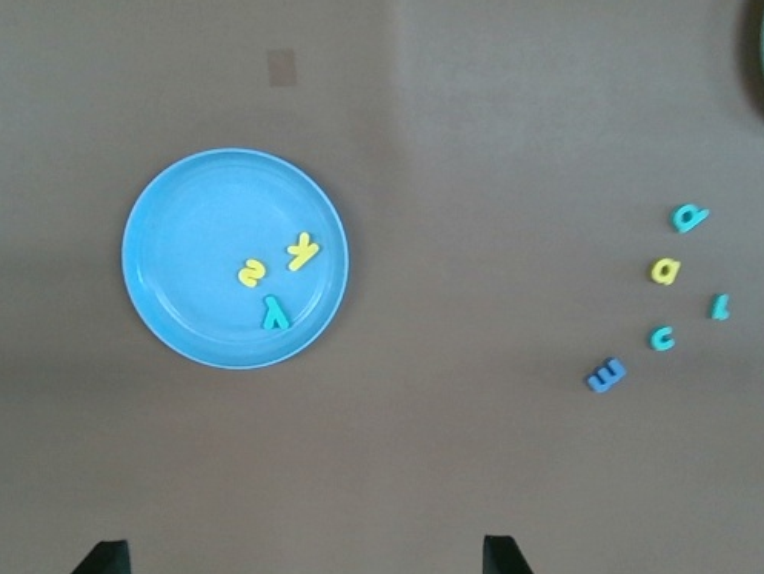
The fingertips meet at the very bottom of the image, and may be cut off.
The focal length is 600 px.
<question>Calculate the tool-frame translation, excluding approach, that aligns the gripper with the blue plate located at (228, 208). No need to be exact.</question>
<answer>left 4 inches; up 5 inches</answer>
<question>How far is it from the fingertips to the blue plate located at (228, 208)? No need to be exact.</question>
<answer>16 inches</answer>
